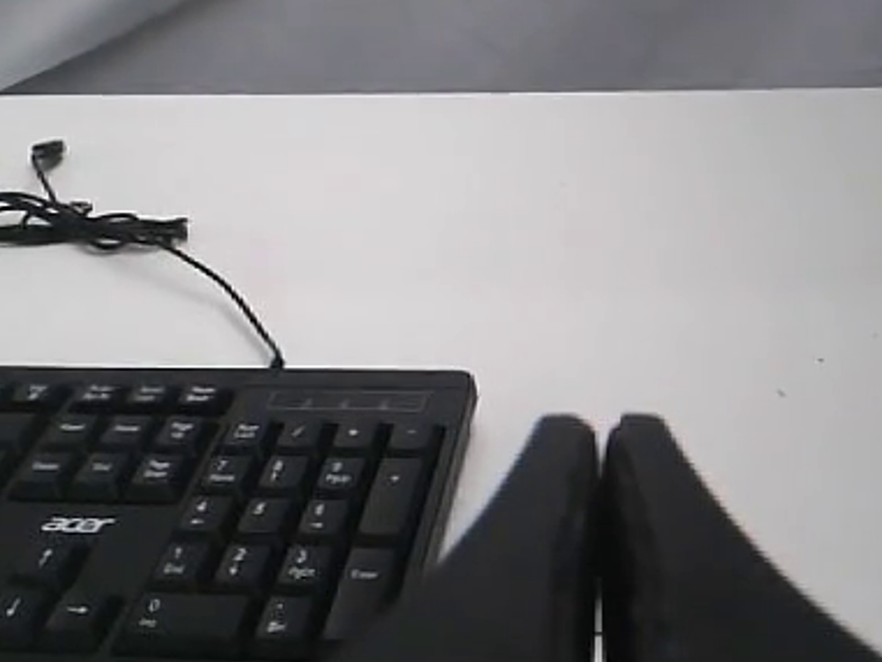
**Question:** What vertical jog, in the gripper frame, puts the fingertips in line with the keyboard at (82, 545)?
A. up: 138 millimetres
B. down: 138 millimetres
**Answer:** B

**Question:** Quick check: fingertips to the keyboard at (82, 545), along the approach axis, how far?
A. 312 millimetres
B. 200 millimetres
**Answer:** B

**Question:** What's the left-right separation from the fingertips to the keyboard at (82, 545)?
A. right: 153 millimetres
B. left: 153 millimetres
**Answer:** B

